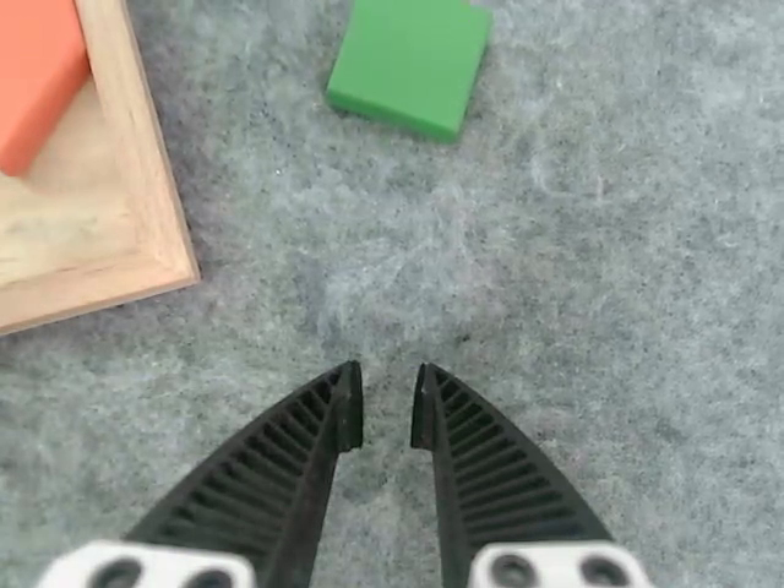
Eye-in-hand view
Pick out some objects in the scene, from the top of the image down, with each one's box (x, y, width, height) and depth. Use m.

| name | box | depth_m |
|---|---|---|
| green block | [327, 0, 164, 141] | 0.143 |
| orange block | [0, 0, 89, 176] | 0.127 |
| wooden tray | [0, 0, 198, 334] | 0.134 |

